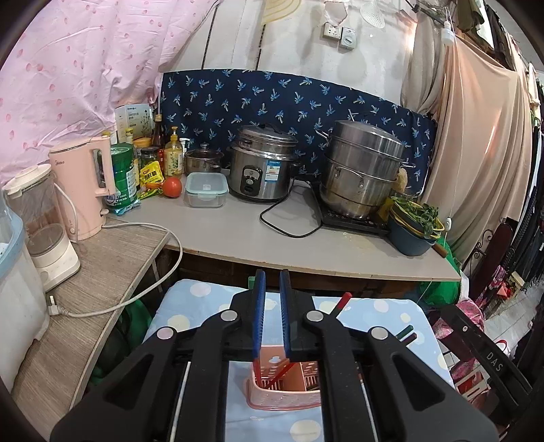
Say which is nearer to the lens: the point at (317, 328) or the point at (357, 239).
point at (317, 328)

Camera distance of the point at (323, 63), in centimeters? Round it.
82

closest to cam between the point at (334, 208) and the point at (315, 337)?
point at (315, 337)

Estimate how far the point at (357, 239) lies from the point at (310, 395) in the physical scene. In centimeters, please. Round it.
58

which is deeper the point at (211, 82) or the point at (310, 395)
point at (211, 82)

